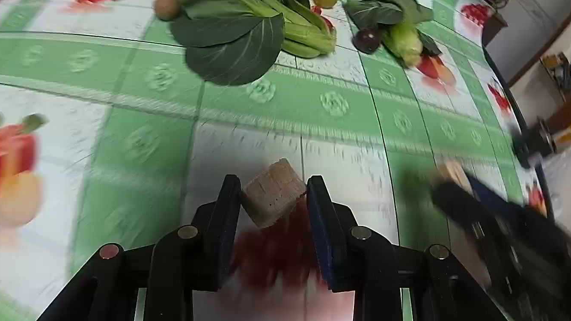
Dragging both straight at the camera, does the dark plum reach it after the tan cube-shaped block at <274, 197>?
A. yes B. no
A. yes
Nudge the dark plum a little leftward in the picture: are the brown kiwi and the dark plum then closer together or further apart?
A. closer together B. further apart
A. closer together
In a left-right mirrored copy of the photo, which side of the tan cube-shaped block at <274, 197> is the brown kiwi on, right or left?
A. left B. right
B. right
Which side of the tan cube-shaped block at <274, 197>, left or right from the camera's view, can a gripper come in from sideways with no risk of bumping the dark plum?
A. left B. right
A. left
